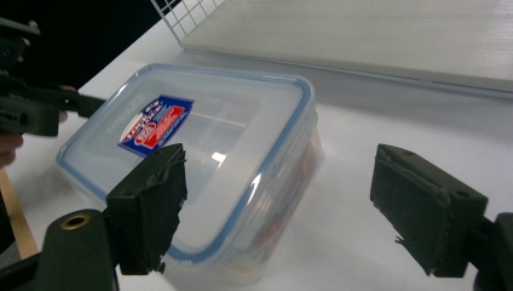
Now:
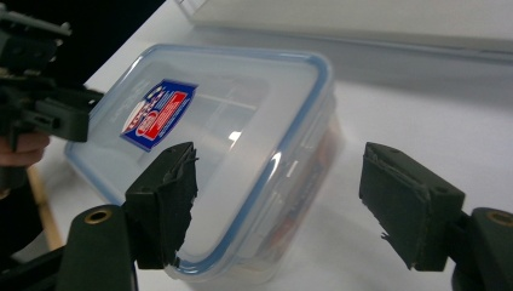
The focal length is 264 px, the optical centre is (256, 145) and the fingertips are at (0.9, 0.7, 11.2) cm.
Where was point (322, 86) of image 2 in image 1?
[306, 104]
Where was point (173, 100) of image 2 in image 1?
[171, 113]
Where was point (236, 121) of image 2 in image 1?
[227, 139]
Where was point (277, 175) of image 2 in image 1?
[269, 176]
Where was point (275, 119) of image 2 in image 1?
[264, 132]
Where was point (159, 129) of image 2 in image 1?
[157, 138]
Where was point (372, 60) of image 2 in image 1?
[346, 85]
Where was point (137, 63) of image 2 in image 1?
[132, 80]
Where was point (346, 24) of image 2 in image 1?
[325, 55]
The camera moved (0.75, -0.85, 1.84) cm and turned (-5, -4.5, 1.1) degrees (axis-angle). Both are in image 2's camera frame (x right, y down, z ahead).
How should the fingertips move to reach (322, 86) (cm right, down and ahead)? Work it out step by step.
In image 1: (306, 104)
Lens distortion: small
Corrected for the turn = (306, 104) rotated by (5, 4.5, -1.1) degrees = (328, 78)
Parallax in y = 78 − 86 = -8 px, too small to triangulate
Estimated depth ≈ 12.6 cm
Right of the camera = (x − centre x) × depth / focal length = (322 − 256) × 12.6 / 264 = 3.1 cm
Down from the camera = (y − centre y) × depth / focal length = (86 − 145) × 12.6 / 264 = -2.8 cm
Offset = (right, down, depth) − fingertips = (3.1, -2.8, 12.6) − (0.9, 0.7, 11.2) = (2.2, -3.5, 1.4) cm
Between the fingers? no
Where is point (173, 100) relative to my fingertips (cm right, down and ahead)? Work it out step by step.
In image 1: (171, 113)
Lens distortion: small
Corrected for the turn = (171, 113) rotated by (5, 4.5, -1.1) degrees = (192, 92)
Parallax in x = 192 − 173 = 19 px
Pixels from centre = 192 − 256 = -64 px
Depth = (focal length × move right − pixels from centre × move ahead) / parallax = (264 × 0.75 − (-64) × 1.84) / 19 = (198 − (-117.76)) / 19 = 315.76 / 19 = 16.6 cm
Right of the camera = (x − centre x) × depth / focal length = (173 − 256) × 16.6 / 264 = -5.2 cm
Down from the camera = (y − centre y) × depth / focal length = (100 − 145) × 16.6 / 264 = -2.8 cm
Offset = (right, down, depth) − fingertips = (-5.2, -2.8, 16.6) − (0.9, 0.7, 11.2) = (-6.1, -3.5, 5.4) cm
Between the fingers? no
